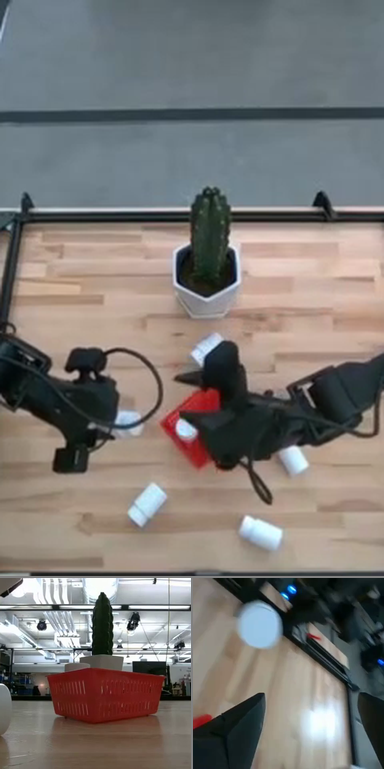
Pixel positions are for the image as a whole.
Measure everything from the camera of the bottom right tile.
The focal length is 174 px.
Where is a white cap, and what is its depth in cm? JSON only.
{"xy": [259, 625], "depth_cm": 14.9}
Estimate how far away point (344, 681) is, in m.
0.717
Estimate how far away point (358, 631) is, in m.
0.208
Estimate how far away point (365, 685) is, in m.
3.314
